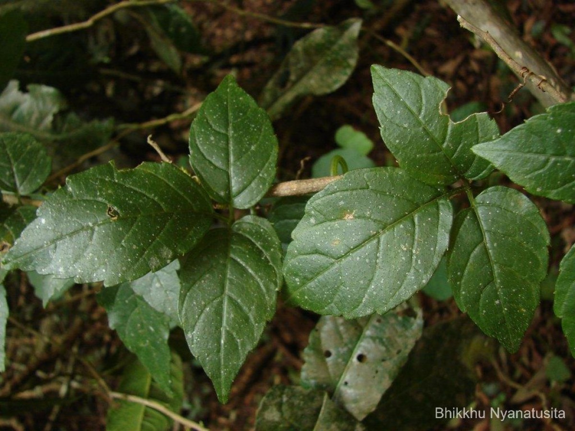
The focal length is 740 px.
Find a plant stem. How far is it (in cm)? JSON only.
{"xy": [300, 187], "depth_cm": 26.6}
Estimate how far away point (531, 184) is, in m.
0.22
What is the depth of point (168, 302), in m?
0.28
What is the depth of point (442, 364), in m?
0.34
